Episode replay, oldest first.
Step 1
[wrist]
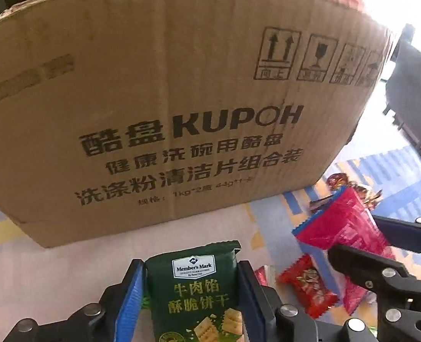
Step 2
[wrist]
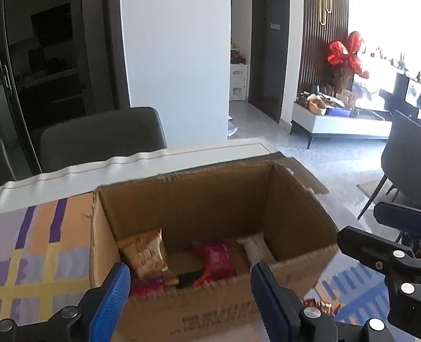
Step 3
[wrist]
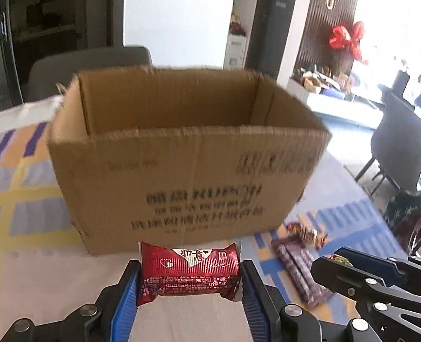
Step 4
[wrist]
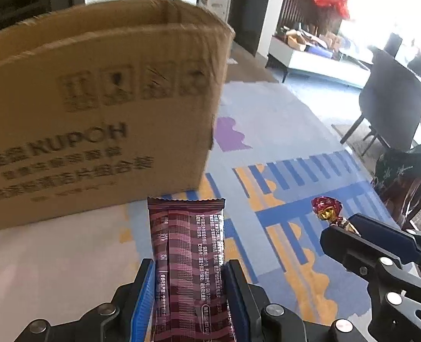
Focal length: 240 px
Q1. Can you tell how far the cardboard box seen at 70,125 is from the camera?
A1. 11.7 cm

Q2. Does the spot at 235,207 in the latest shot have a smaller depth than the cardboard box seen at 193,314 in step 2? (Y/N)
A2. N

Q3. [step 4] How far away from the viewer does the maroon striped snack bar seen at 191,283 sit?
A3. 11.2 cm

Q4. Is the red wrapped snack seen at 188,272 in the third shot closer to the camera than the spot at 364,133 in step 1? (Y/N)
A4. Y

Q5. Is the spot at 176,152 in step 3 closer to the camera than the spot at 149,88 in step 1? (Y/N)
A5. N

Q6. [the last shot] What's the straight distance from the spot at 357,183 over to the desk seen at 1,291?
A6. 40.9 cm

